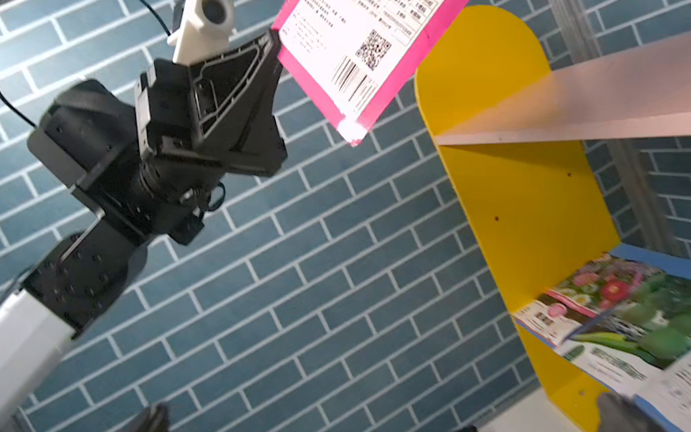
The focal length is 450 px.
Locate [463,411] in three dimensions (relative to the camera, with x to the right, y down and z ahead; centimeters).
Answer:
(20.1, 29.9, 79.4)

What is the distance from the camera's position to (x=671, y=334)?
18.25 inches

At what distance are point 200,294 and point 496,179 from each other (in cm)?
46.1

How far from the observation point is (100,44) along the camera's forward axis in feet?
2.073

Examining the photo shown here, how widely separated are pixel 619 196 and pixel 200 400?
2.482 ft

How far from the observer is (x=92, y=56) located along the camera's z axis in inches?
24.90

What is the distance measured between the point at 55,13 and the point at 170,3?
14.8cm

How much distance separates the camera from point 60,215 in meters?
0.661

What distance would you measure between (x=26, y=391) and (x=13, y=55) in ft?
1.518

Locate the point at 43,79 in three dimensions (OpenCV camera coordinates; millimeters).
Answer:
(-409, -177, 629)

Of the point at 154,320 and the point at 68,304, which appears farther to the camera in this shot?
the point at 154,320

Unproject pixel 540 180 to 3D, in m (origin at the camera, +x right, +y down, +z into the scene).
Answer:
(0.277, -0.049, 0.627)

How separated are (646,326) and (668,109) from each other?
33.2cm

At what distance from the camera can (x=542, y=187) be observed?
2.063 ft

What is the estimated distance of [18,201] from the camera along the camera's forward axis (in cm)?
65.1

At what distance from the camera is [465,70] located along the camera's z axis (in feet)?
1.988

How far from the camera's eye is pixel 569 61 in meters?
0.747

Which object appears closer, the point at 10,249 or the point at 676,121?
the point at 676,121

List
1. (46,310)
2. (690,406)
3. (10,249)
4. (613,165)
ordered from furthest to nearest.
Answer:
(613,165) → (10,249) → (690,406) → (46,310)

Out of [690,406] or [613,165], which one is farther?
[613,165]

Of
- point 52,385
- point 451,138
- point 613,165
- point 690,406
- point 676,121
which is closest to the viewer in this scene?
point 676,121

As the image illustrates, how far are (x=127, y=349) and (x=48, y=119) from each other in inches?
17.88

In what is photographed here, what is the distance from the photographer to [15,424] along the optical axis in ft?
2.251
